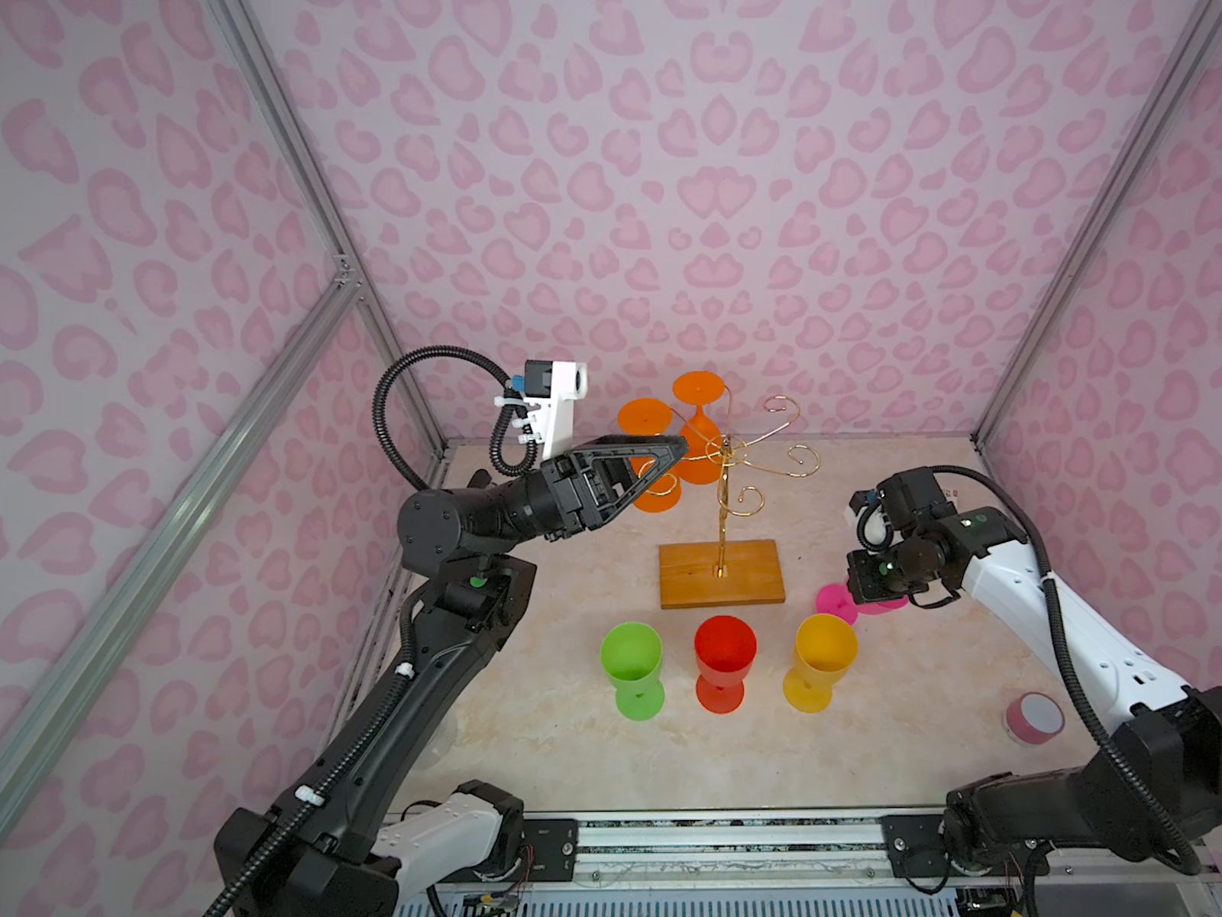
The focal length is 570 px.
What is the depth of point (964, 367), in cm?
113.4
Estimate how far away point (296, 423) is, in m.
0.84
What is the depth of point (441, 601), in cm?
49.9
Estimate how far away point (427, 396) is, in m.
1.17
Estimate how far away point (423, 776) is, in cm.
81.2
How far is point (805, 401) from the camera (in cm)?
118.4
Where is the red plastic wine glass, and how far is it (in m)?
(726, 646), 0.783 m
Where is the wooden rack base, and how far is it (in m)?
(753, 567), 1.004 m
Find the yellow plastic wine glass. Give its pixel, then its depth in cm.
(825, 649), 80.9 cm
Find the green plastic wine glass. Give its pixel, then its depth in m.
(632, 654), 0.812 m
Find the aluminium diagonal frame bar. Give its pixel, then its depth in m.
(337, 289), 0.900 m
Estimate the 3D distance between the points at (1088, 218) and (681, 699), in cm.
98.6
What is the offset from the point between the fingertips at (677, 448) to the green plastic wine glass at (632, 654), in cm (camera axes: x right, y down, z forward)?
-6.7, 26.9, 32.9
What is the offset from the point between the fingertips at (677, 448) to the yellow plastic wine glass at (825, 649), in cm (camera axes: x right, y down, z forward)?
20.8, 26.1, 32.6
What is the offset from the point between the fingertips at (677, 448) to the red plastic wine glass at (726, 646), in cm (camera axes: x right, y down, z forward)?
6.5, 25.0, 30.0
